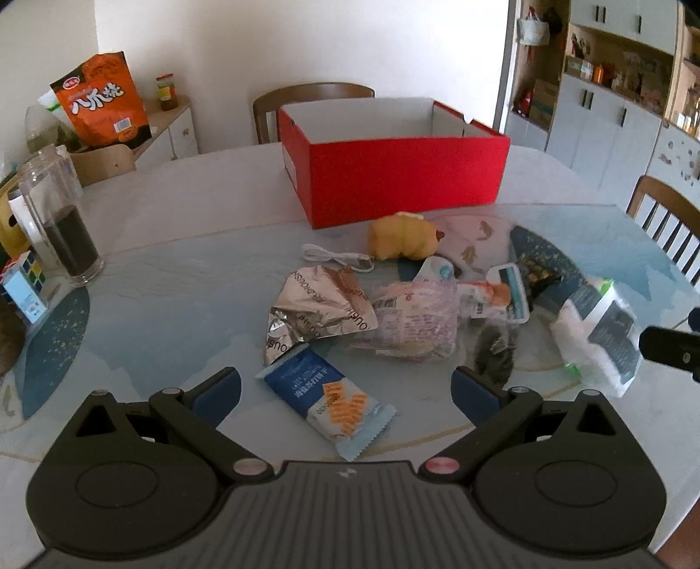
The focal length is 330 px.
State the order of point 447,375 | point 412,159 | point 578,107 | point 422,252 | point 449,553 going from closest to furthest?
point 449,553, point 447,375, point 422,252, point 412,159, point 578,107

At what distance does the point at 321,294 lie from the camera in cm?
25.6

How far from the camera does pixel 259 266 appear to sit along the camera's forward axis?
13.40 inches

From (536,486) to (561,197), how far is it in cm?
61.1

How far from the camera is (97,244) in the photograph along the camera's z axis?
38.1 centimetres

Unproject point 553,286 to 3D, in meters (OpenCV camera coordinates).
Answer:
(0.237, -0.006, 0.323)

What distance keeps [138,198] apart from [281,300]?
0.415 metres

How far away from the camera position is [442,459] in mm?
62

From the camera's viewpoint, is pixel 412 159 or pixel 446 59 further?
pixel 446 59

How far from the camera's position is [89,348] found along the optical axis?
0.254m

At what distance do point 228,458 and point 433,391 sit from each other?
20.3 centimetres

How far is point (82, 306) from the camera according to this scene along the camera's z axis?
29.3 centimetres

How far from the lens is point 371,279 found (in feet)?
1.072

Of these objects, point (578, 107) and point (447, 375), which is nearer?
point (447, 375)

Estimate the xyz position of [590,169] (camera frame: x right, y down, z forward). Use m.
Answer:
(1.828, -0.914, 1.825)

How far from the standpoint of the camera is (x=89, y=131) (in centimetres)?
50.6

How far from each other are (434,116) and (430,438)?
537mm

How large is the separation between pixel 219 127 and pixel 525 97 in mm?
2681

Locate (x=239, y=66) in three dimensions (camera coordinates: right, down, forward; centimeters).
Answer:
(-39.1, -81.8, 94.1)

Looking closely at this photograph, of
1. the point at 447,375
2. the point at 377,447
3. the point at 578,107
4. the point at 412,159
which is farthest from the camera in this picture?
the point at 578,107

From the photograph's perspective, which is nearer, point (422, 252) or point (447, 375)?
point (447, 375)

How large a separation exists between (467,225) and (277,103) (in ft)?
2.967

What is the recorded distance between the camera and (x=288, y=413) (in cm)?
22.6
